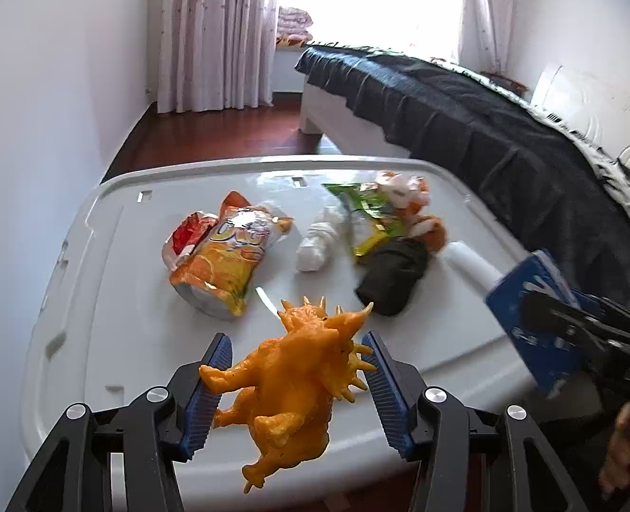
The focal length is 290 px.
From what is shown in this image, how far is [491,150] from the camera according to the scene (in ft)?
1.472

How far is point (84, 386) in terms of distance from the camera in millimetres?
164

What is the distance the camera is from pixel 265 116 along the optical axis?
5.767 feet

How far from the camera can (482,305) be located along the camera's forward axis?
0.294 metres

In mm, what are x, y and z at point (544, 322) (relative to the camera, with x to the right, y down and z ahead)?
(134, 36, 127)

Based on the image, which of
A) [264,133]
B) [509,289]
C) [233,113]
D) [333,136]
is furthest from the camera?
[233,113]

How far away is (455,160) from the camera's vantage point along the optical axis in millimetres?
532

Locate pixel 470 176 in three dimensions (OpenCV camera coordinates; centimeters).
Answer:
(30.8, -15.8, 50.6)

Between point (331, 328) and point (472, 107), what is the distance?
62.5cm

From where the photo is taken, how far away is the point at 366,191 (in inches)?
13.68

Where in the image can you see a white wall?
(12, 151)

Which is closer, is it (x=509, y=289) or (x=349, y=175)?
(x=509, y=289)

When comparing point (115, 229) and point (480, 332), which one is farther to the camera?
point (115, 229)

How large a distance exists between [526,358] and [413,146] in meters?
0.613

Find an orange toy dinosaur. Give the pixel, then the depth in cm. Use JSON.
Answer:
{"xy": [291, 383], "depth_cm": 7.9}

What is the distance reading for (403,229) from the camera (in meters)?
0.310

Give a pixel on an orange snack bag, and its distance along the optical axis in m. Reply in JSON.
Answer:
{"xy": [225, 260], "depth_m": 0.243}

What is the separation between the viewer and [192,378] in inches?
3.06

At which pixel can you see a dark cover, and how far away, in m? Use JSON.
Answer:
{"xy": [486, 117], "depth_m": 0.470}

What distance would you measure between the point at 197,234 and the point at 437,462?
0.897ft

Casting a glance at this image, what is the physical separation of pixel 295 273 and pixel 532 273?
0.708 feet

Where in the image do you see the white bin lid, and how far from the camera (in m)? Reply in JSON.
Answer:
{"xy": [106, 265], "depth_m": 0.259}

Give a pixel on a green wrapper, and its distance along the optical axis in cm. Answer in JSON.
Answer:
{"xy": [367, 217], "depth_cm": 31.4}
